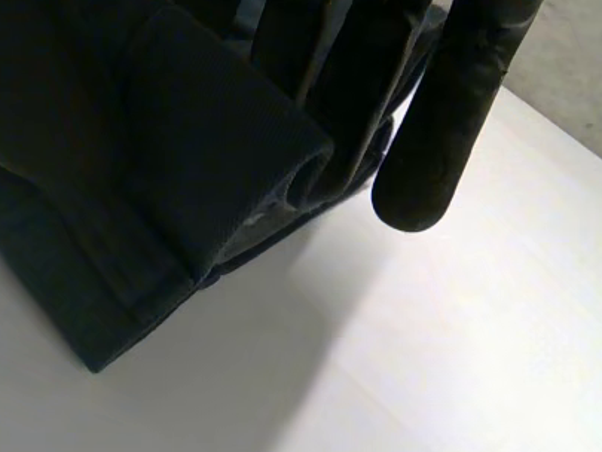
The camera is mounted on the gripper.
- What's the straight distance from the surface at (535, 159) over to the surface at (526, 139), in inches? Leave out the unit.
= 1.1
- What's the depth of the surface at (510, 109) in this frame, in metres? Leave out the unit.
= 0.611
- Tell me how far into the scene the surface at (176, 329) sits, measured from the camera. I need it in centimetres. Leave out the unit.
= 31.9
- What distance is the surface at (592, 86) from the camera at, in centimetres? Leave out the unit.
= 60.9
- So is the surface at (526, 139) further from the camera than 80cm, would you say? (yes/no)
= No.
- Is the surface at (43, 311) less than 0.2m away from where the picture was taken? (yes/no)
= No.
